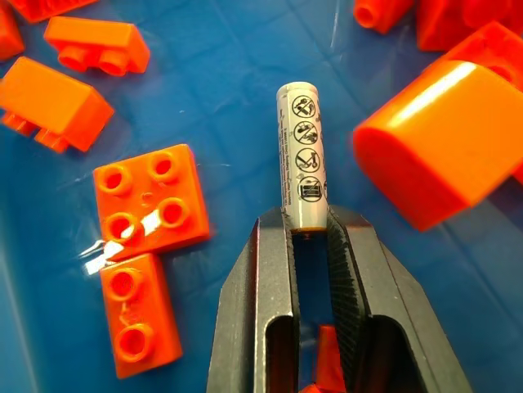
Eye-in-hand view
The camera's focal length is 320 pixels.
[request] The battery: how wide?
[reply] around 1.4 centimetres
[request] Which one is less deep in the scene, the battery or the rounded orange block at column 442, row 145?
[reply] the rounded orange block
